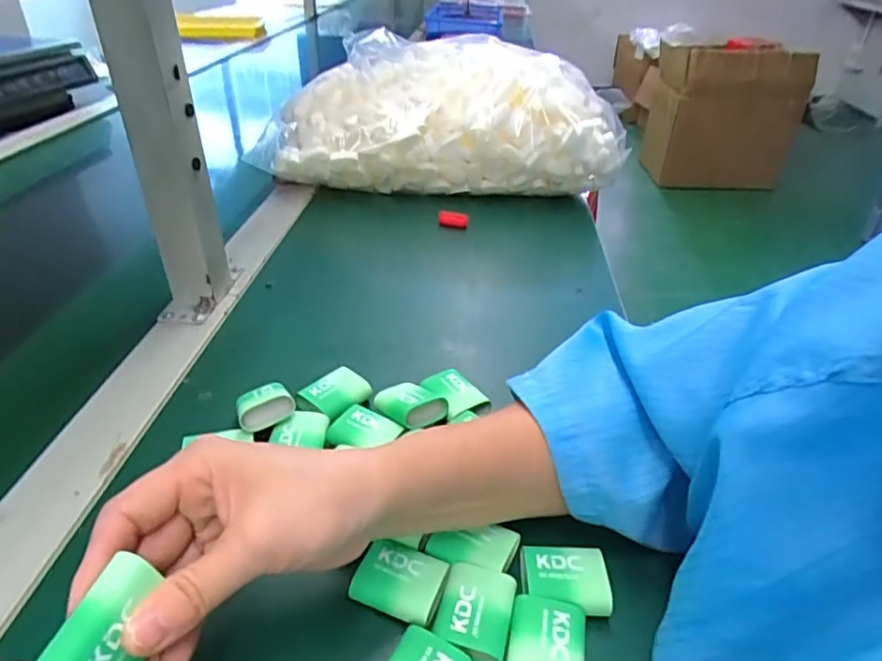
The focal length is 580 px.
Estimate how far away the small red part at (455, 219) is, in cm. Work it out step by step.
Endpoints: (438, 217), (468, 222)
Actual span: about 3.6 cm
Span in pixels = sqrt((468 - 438)^2 + (222 - 217)^2) = 30 px
Depth = focal length * actual span / span in pixels = 580 * 3.6 / 30 = 69.6 cm
